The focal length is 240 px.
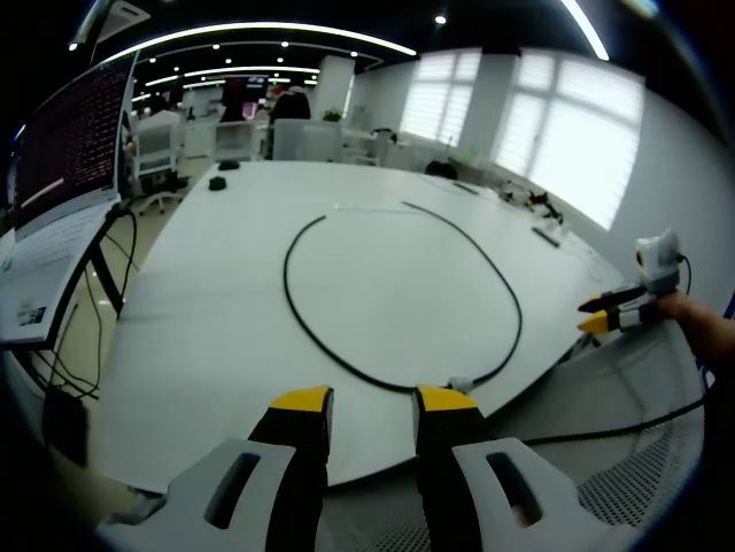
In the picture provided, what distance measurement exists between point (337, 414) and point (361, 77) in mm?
6386

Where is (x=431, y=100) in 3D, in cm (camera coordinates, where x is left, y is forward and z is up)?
(-90.9, 291.6, 270.8)

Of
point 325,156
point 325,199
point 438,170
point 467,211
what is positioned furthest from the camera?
point 438,170

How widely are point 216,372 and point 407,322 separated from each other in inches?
10.41

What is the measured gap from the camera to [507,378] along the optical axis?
291mm

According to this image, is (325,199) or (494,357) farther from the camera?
(325,199)

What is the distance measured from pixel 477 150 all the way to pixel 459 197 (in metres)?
2.001

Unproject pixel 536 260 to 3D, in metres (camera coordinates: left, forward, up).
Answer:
(-0.558, 0.684, 0.060)

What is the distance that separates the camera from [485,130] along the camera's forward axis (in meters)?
2.296

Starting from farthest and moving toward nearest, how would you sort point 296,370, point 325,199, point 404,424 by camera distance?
1. point 325,199
2. point 296,370
3. point 404,424

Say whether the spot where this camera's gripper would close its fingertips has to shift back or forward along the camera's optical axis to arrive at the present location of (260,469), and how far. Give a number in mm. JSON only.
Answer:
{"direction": "back", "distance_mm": 71}

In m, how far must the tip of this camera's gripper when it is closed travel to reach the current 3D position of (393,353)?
0.189

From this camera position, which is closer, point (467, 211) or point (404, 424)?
point (404, 424)

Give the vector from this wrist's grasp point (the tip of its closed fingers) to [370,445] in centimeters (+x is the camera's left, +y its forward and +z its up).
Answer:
(0.5, 8.3, -10.6)

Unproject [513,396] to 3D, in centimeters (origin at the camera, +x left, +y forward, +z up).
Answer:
(-19.7, 26.6, -16.4)

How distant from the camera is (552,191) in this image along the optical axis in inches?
71.14

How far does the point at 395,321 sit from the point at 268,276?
0.211 m

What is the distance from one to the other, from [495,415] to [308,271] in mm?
354

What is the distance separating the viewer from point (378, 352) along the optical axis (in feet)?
0.970

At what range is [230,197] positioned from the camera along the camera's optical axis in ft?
1.913

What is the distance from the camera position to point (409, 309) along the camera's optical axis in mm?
371

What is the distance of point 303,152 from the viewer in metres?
1.276

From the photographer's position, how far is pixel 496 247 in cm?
66.7

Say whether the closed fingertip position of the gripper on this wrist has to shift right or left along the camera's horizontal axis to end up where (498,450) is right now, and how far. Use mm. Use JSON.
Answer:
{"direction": "right", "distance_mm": 37}

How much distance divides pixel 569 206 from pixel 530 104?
3.997ft

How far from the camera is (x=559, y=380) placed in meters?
0.293

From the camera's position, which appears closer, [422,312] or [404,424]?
[404,424]
